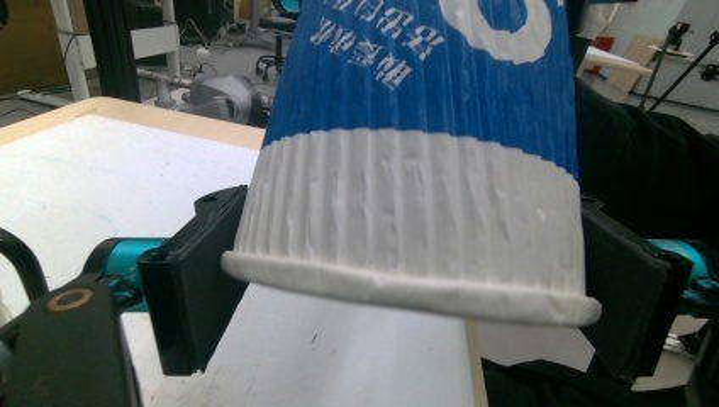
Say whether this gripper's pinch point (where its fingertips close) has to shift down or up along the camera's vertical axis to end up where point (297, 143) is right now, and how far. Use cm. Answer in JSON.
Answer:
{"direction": "up", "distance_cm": 1.9}

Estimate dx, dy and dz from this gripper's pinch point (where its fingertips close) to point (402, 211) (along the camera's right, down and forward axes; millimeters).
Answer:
(-2, -6, -51)

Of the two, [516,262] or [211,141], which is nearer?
[516,262]

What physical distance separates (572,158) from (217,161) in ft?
1.445

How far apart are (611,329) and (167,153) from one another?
0.479 metres

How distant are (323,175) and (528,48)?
4.6 cm

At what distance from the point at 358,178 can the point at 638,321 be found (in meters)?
0.062

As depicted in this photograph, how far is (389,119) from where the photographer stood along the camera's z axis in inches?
2.54

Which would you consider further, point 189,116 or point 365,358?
point 189,116

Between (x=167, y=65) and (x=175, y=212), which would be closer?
(x=175, y=212)

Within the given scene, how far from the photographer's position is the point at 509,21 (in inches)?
2.72

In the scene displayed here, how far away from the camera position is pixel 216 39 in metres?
3.386

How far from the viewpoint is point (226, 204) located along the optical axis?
3.55 inches

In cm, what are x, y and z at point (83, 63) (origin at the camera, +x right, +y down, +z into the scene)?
(-135.5, -68.7, 179.3)

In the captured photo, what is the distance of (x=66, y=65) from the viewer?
1790mm

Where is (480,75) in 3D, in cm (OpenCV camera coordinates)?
(2.1, -2.3, 6.5)

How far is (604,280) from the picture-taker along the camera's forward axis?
0.257 ft

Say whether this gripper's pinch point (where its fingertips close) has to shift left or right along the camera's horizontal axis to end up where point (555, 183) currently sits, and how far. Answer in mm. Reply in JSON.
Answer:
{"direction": "right", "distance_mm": 27}

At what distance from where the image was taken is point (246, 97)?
6.193 ft

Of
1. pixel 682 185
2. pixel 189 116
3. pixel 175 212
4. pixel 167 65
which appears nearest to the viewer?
pixel 682 185

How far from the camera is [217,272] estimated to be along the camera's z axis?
0.267 ft

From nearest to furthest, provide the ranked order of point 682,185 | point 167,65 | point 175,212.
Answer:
1. point 682,185
2. point 175,212
3. point 167,65

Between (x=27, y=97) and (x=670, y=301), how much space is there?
2629mm

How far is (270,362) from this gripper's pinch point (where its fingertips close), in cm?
17.2

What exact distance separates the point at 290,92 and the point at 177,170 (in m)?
0.395

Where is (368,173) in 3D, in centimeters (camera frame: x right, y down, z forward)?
(0.2, -0.5, 6.4)

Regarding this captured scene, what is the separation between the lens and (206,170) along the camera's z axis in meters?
0.430
